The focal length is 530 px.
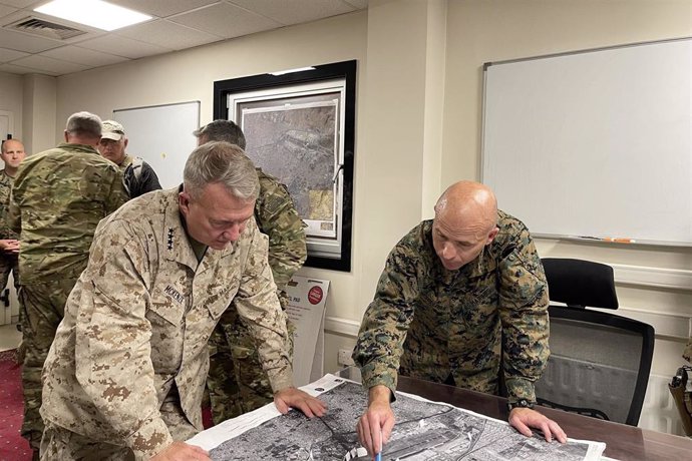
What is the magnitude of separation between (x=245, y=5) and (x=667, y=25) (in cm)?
203

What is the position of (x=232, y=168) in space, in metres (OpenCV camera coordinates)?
(-0.24, -0.13, 1.12)

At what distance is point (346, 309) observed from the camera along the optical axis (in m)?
3.11

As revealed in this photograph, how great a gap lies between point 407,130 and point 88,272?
1.87 metres

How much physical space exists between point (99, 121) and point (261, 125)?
1.08 metres

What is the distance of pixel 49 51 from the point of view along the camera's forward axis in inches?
159

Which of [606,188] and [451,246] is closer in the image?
[451,246]

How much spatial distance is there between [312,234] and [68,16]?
194 centimetres

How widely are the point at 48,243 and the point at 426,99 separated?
6.31 ft

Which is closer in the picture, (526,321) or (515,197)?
(526,321)

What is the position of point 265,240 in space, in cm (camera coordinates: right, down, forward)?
(-23, 3, 150)

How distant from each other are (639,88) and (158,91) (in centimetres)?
326

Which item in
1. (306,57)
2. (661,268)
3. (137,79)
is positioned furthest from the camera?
(137,79)

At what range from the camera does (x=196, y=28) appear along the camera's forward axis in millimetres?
3338

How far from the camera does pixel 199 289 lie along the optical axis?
1.28 metres

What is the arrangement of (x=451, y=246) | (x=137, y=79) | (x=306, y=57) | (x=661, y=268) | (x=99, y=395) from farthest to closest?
(x=137, y=79)
(x=306, y=57)
(x=661, y=268)
(x=451, y=246)
(x=99, y=395)

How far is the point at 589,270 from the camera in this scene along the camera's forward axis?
5.69 feet

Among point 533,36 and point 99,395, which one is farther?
point 533,36

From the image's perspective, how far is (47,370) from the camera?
4.15ft

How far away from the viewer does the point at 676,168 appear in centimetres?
215

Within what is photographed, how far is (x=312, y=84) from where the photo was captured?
321 centimetres

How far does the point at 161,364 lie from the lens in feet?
4.25

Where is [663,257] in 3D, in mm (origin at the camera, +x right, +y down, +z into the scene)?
(1312, 110, 2205)
